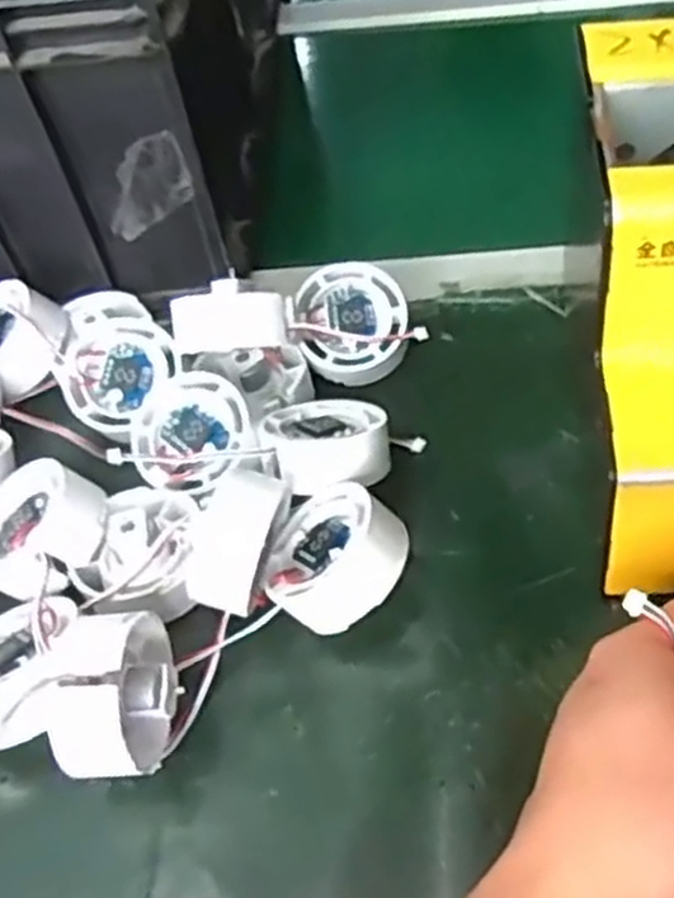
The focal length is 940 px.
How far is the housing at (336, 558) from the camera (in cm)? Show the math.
Edge pixels: (381, 501), (292, 617)
Actual span ≈ 5.7 cm
Span in the image = sqrt((381 - 292)^2 + (617 - 501)^2) = 146 px
Depth = focal length * actual span / span in the image = 940 * 5.7 / 146 = 36.7 cm
